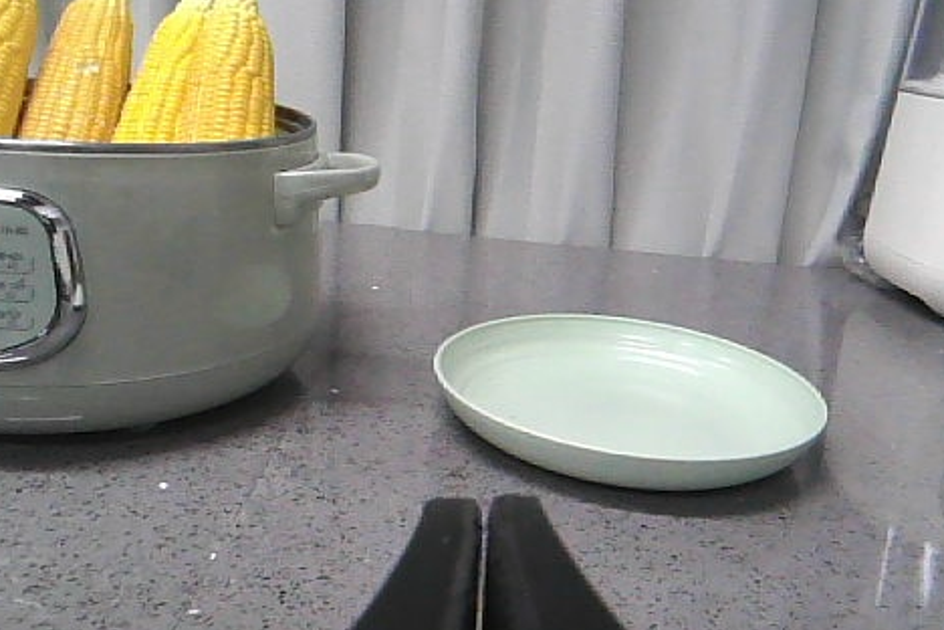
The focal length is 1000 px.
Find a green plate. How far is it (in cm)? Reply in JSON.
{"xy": [598, 398], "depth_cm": 53.9}
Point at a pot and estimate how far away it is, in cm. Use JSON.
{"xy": [41, 287], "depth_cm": 39.3}
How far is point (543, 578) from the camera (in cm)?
9.5
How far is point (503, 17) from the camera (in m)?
0.870
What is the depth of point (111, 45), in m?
0.564
